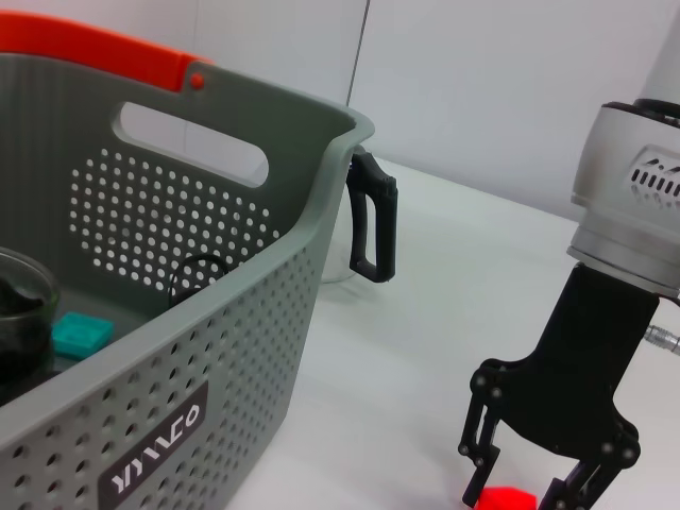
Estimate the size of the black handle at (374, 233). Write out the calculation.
Actual size ≈ 11.0 cm
Endpoints: (371, 154), (376, 281)
Apparent size = √((376 − 371)² + (281 − 154)²) = 127 px
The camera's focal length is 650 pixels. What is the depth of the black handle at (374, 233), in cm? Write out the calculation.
Depth = focal length × actual size / apparent size = 650 × 11.0 / 127 = 56.3 cm
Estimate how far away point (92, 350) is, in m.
0.414
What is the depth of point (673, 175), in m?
0.265
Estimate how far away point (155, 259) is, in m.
0.441
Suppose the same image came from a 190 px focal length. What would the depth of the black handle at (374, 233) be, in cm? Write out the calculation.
Depth = focal length × actual size / apparent size = 190 × 11.0 / 127 = 16.5 cm
